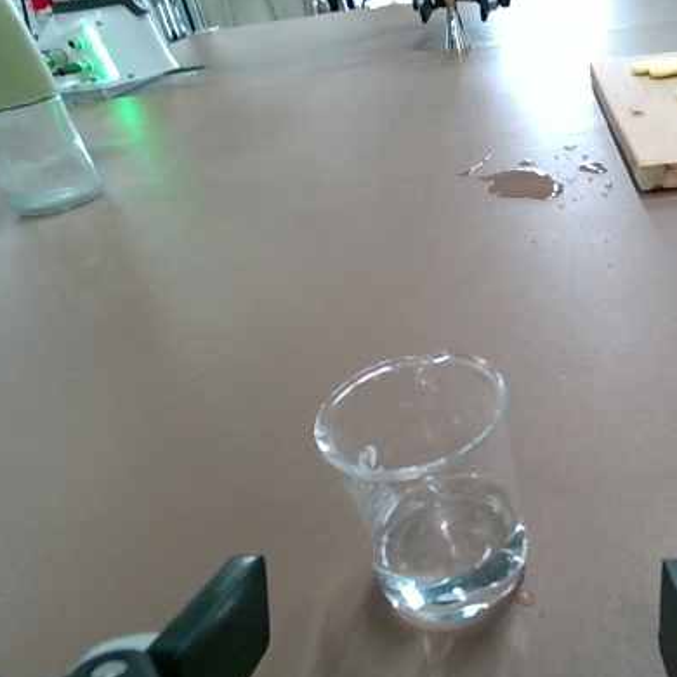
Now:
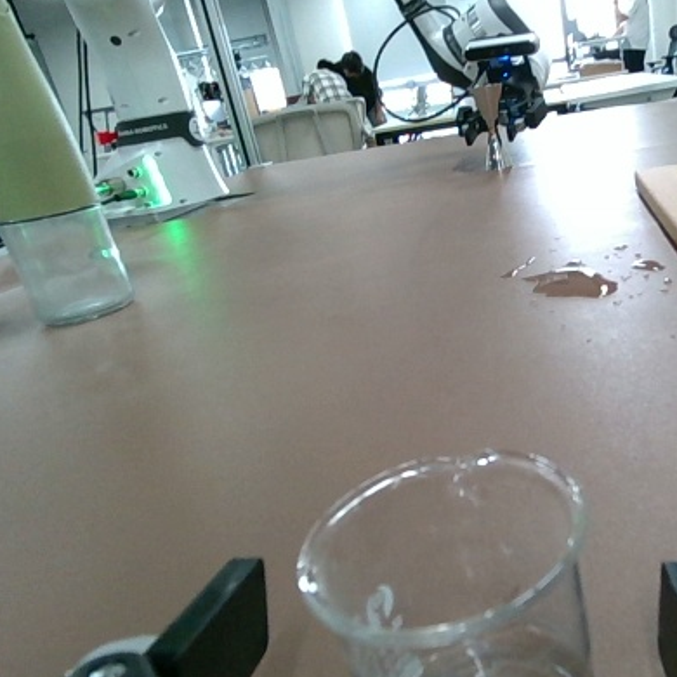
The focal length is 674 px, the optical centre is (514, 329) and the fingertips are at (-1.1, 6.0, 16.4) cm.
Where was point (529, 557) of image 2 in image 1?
[472, 425]
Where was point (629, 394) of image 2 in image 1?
[565, 296]
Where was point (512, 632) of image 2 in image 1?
[461, 475]
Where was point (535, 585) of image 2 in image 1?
[474, 440]
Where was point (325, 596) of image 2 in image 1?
[334, 452]
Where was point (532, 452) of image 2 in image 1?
[475, 354]
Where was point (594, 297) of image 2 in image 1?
[542, 199]
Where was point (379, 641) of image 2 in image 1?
[369, 476]
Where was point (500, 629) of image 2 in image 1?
[451, 471]
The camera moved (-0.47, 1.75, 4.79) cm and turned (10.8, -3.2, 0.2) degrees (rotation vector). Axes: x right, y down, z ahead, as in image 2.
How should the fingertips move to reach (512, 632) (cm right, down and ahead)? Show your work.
Same point in image 1: (461, 475)
Lens distortion: small, but the point shifts too little to triangulate reliably
Depth ≈ 15.7 cm
Right of the camera = (x − centre x) × depth / focal length = (512 − 514) × 15.7 / 674 = 0.0 cm
Down from the camera = (y − centre y) × depth / focal length = (632 − 329) × 15.7 / 674 = 7.1 cm
Offset = (right, down, depth) − fingertips = (0.0, 7.1, 15.7) − (-1.1, 6.0, 16.4) = (1.1, 1.1, -0.7) cm
Between the fingers? maybe
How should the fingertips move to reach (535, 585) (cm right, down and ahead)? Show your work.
Same point in image 1: (474, 440)
Lens distortion: small, but the point shifts too little to triangulate reliably
Depth ≈ 16.9 cm
Right of the camera = (x − centre x) × depth / focal length = (535 − 514) × 16.9 / 674 = 0.5 cm
Down from the camera = (y − centre y) × depth / focal length = (585 − 329) × 16.9 / 674 = 6.4 cm
Offset = (right, down, depth) − fingertips = (0.5, 6.4, 16.9) − (-1.1, 6.0, 16.4) = (1.6, 0.4, 0.5) cm
Between the fingers? yes
